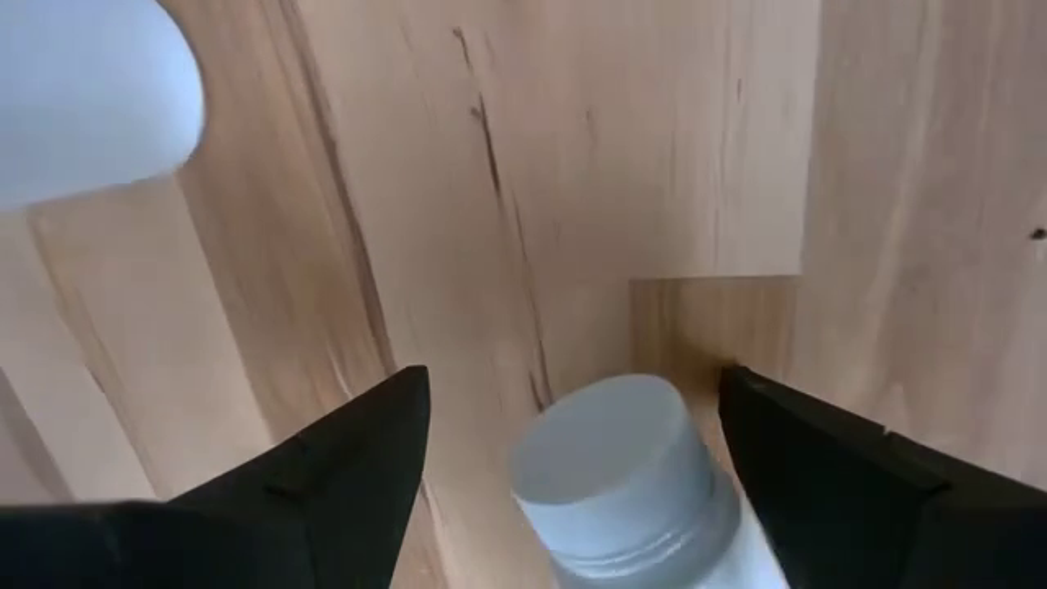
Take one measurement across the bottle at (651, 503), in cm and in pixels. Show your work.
True size ≈ 3.5 cm
Endpoints: (550, 555), (720, 469)
Size in pixels = √((720 − 550)² + (555 − 469)²) = 191 px
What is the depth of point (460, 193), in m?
0.111
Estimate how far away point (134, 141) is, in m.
0.097
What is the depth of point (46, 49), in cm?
7.9
